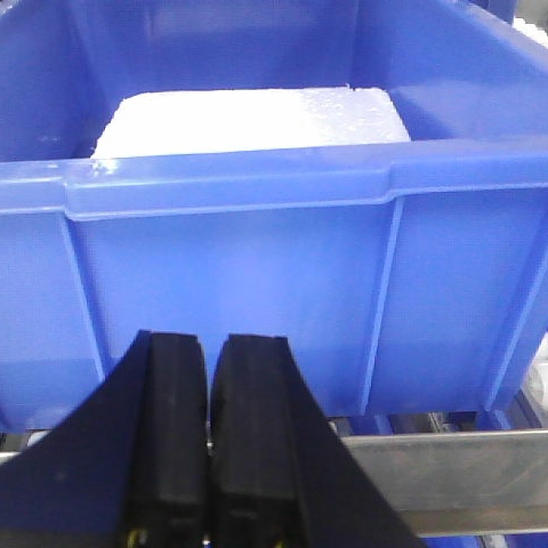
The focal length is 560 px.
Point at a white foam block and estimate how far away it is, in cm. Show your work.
Position in the image: (222, 120)
Edge pixels: (106, 126), (395, 111)
Size in the image = sqrt((395 - 106)^2 + (126 - 111)^2) = 289 px
Physical size ≈ 25.0 cm
Distance = focal length * physical size / size in the image = 560 * 25.0 / 289 = 48.4 cm
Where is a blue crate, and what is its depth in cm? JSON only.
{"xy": [409, 263], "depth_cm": 25.6}
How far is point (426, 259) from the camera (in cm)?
25.5
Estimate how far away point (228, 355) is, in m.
0.106
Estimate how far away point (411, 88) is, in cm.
46.1
